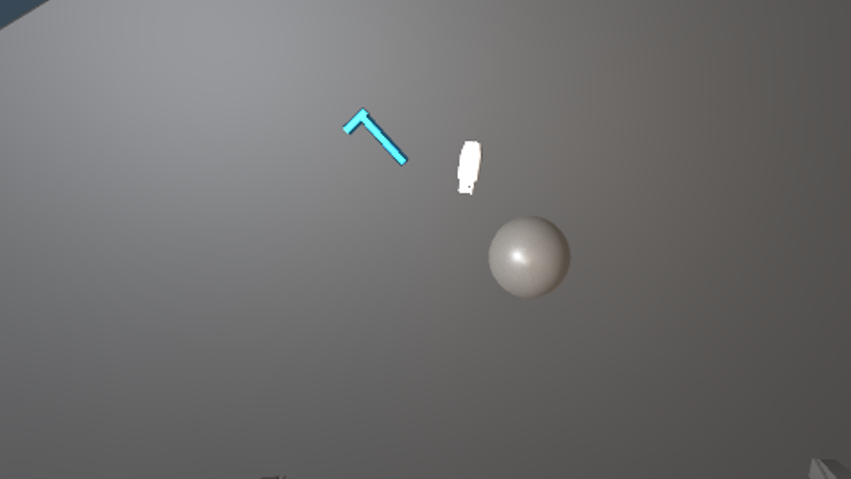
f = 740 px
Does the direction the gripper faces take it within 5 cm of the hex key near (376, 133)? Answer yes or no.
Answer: No.
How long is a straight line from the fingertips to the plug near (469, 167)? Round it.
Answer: 24 cm.
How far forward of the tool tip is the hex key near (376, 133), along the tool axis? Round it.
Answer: 25 cm.
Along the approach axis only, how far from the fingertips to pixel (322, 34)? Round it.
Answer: 28 cm.
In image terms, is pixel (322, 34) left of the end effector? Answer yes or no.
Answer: Yes.
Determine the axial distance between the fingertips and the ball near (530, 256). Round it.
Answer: 20 cm.
